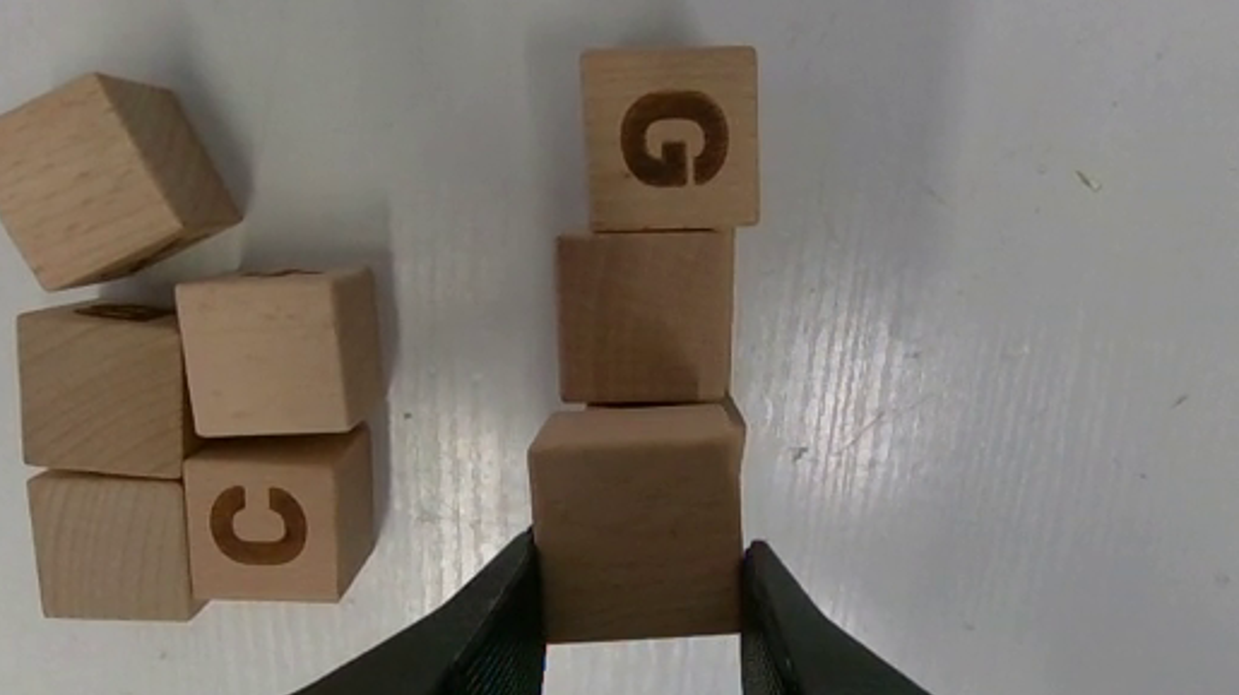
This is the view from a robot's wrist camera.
**Question:** How much distance lies between the plain light-tan wooden cube near (282, 349) and the plain block near (633, 486), point to point, in metres?
**Answer:** 0.081

**Question:** Measure the width of the plain light-tan wooden cube near (282, 349) from the image. Use metres.
**Answer:** 0.038

**Question:** What is the depth value of the plain light-tan wooden cube near (282, 349), in metres?
**Answer:** 0.178

